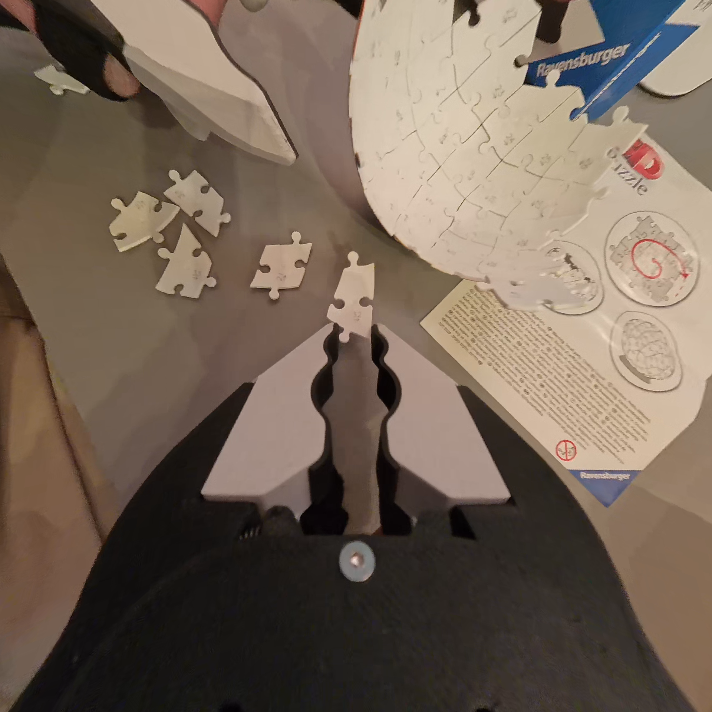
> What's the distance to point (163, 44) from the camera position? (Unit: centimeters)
Close to 9 centimeters.
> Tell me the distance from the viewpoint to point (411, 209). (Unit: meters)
0.15 meters or so.
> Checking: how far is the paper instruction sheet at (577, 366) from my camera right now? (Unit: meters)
The depth is 0.18 meters.
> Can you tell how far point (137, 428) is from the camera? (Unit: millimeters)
The camera is 159 millimeters from point (137, 428).
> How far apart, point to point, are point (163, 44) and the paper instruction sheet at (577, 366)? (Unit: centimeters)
Best guess: 24 centimeters.
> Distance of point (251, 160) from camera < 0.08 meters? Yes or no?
no
